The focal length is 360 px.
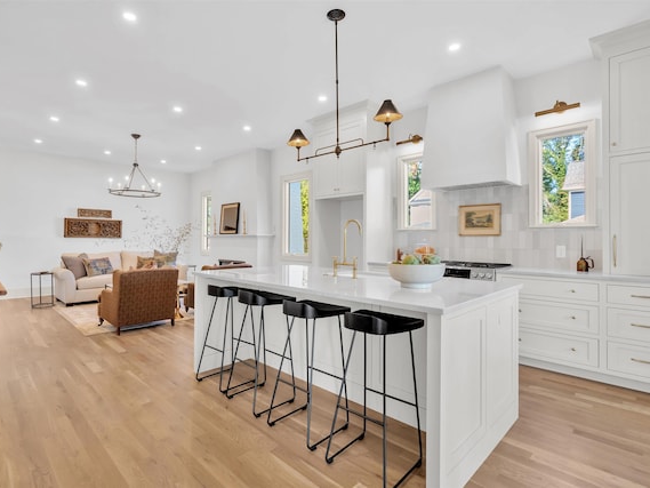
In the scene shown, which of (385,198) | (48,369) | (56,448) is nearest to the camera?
(56,448)

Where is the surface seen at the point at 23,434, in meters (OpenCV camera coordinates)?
(-1.86, 1.17, 2.14)

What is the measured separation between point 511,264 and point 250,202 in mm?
4783

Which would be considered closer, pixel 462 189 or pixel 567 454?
pixel 567 454

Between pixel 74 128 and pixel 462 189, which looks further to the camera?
pixel 74 128

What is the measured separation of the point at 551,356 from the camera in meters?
3.37

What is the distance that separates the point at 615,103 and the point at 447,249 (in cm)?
212

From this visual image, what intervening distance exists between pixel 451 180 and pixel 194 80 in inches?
120

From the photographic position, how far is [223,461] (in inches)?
76.7

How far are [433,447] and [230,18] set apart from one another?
3.25 m

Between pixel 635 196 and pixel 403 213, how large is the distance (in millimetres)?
2466

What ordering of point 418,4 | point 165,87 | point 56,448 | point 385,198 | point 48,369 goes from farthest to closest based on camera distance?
point 385,198 > point 165,87 > point 48,369 > point 418,4 > point 56,448

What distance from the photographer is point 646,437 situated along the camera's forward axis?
2.28 meters

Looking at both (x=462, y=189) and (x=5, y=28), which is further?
(x=462, y=189)

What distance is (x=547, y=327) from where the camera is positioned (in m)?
3.38

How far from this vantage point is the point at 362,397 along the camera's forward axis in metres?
2.58

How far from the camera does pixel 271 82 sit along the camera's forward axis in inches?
160

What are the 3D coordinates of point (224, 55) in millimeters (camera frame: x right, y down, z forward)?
(-974, -1819, 3428)

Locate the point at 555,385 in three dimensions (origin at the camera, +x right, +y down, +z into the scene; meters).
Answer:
(1.93, 1.19, 3.08)

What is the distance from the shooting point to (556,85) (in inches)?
150

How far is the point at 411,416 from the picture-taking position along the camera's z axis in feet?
7.72

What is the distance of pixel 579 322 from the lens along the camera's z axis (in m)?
3.23

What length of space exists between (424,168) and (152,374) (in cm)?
357
